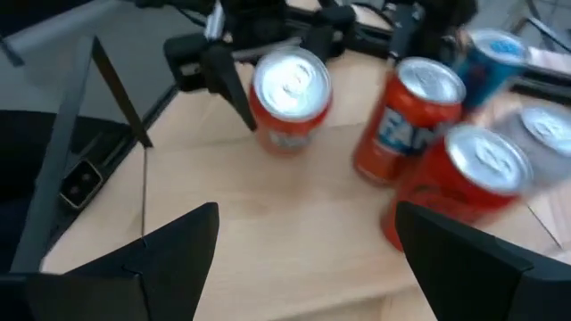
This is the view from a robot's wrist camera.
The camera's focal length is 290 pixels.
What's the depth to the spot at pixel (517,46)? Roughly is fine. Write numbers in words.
Twenty-six centimetres
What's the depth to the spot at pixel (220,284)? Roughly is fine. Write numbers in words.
Twenty-five centimetres
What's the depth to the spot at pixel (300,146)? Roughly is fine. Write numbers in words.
Twenty-five centimetres
